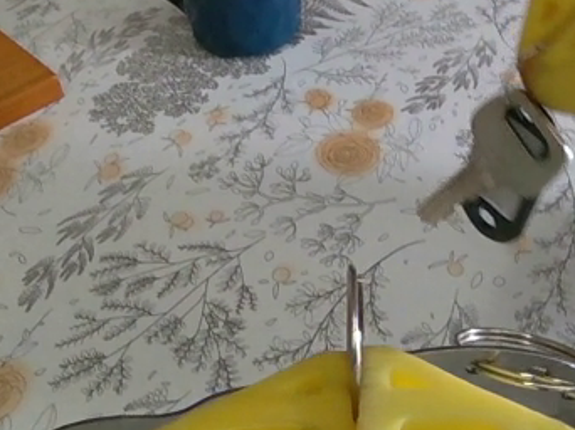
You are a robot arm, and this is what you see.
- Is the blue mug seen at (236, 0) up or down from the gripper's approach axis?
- down
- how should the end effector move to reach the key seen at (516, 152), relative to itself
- right 0.036 metres, up 0.007 metres, forward 0.060 metres
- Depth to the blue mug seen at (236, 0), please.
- about 0.437 metres
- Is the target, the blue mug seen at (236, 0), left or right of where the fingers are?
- left
